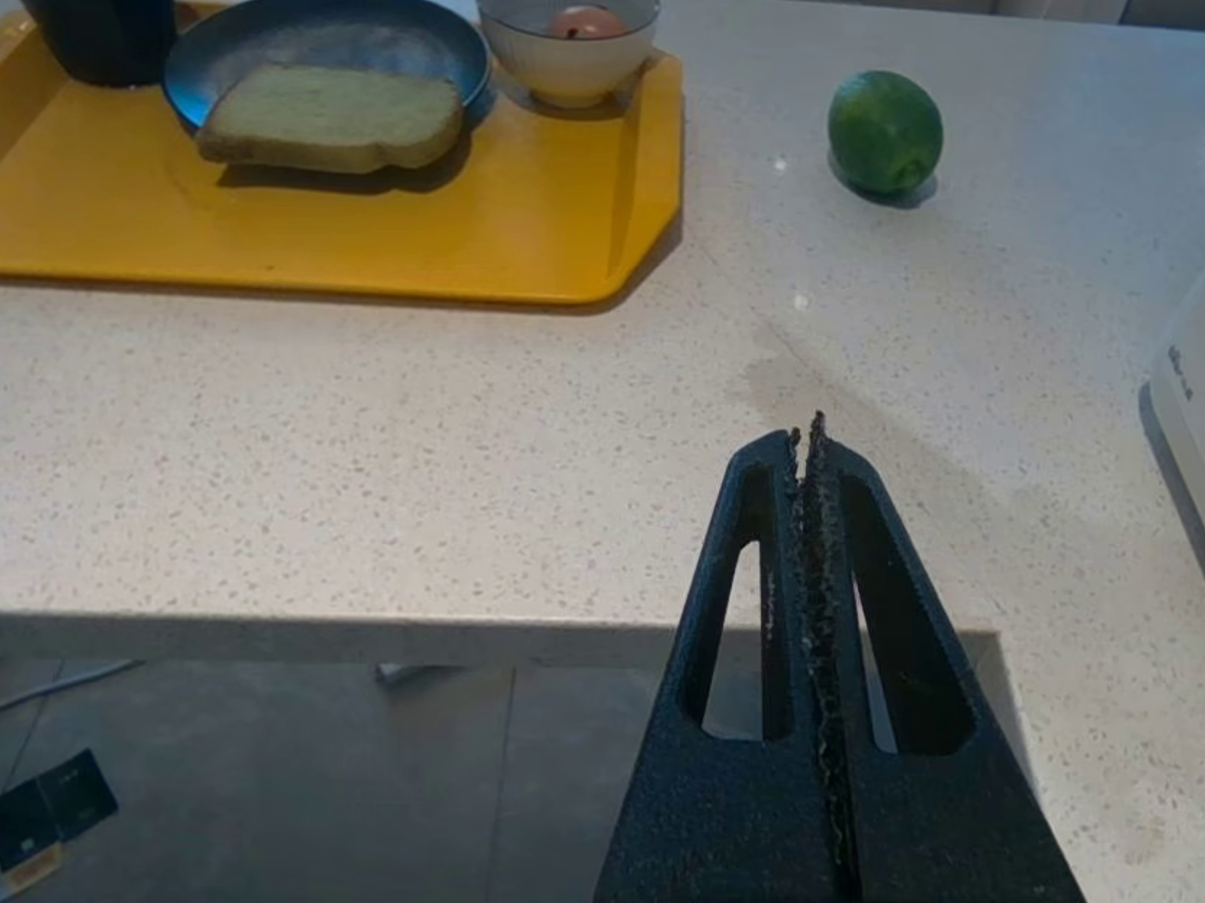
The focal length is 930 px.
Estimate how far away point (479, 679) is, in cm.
131.0
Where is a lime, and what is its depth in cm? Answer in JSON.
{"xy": [886, 129], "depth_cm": 55.3}
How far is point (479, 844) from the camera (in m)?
1.165
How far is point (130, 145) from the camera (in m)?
0.553
